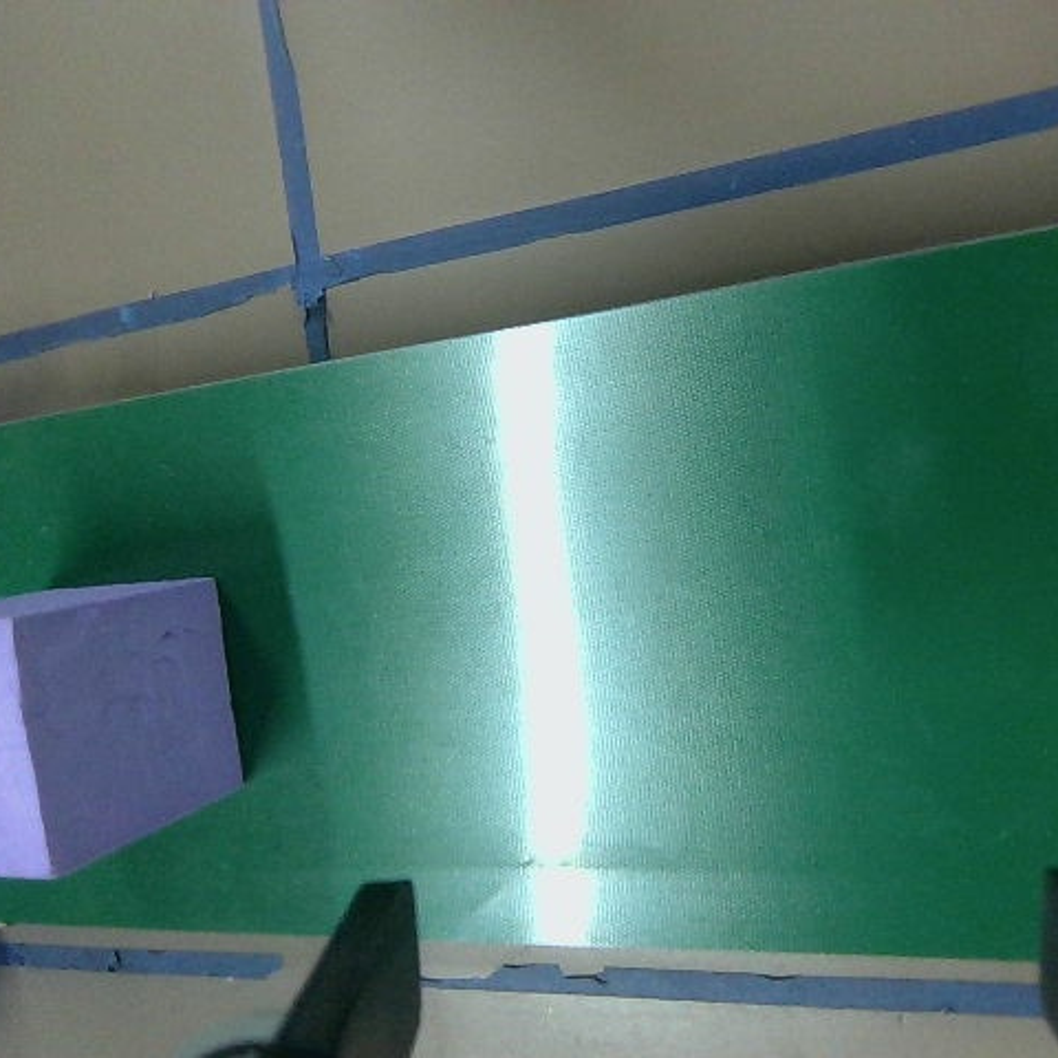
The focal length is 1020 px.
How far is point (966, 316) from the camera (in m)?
0.20
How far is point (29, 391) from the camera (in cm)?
37.5
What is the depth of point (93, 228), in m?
0.36
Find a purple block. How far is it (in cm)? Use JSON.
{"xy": [80, 730], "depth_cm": 23.6}
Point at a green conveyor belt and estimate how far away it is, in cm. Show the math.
Pixel: (818, 554)
Endpoints: (641, 309), (641, 946)
Span in the image = 946 − 309 = 637 px
Real span ≈ 14.7 cm
Distance from the camera = focal length × real span / span in the image = 1020 × 14.7 / 637 = 23.5 cm
